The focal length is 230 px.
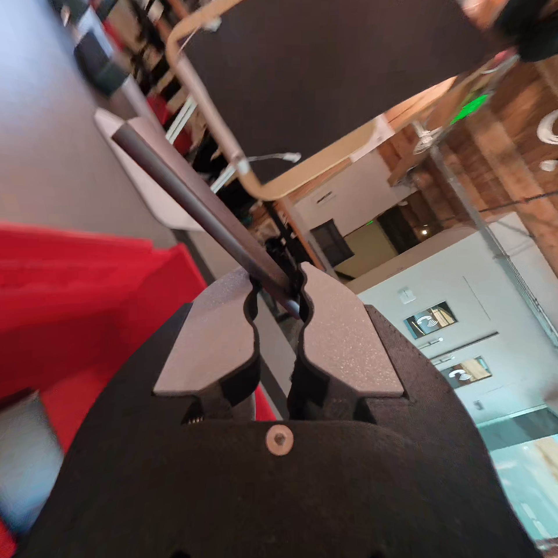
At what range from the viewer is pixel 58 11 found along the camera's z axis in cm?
45.1

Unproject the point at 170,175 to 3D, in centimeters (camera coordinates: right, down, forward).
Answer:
(-3.5, -3.3, 7.5)

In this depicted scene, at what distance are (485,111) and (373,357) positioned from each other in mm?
4625

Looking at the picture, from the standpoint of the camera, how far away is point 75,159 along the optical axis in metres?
0.295

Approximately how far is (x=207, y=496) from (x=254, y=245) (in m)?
0.084

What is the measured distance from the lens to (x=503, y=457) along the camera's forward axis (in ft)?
12.110

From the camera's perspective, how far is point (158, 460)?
0.047 metres

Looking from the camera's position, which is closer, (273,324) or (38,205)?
(38,205)

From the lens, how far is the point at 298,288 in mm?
122

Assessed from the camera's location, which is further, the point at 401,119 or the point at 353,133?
the point at 401,119

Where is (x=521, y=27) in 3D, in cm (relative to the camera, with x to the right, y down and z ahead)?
(177.9, -184.7, 171.9)

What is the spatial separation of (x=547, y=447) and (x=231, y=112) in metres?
5.874

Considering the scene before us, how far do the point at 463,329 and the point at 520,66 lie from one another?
3.585 m

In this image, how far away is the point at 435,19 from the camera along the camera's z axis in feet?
1.237

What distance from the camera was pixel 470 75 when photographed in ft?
6.747

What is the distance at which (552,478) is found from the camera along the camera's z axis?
3.509m

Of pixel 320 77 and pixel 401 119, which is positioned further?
pixel 401 119

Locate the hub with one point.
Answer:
(196, 199)
